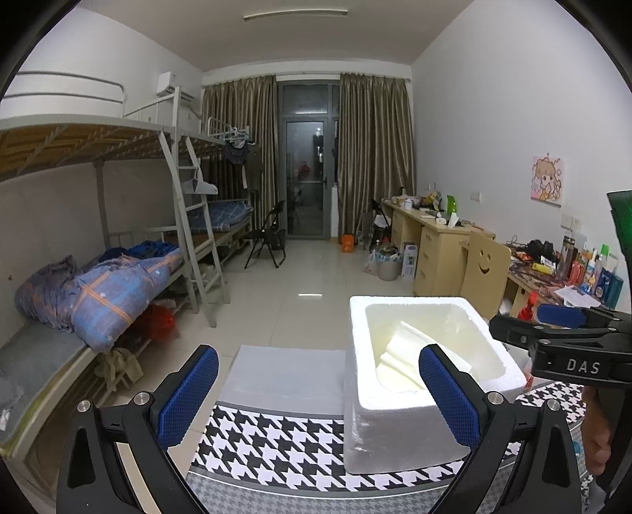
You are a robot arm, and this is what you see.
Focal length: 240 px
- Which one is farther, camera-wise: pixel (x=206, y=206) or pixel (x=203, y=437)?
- Pixel (x=206, y=206) is the more distant one.
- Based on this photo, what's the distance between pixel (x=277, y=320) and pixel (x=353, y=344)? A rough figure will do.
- I'd say 1.7 m.
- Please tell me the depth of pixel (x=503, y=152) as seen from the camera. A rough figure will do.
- Approximately 1.3 m.
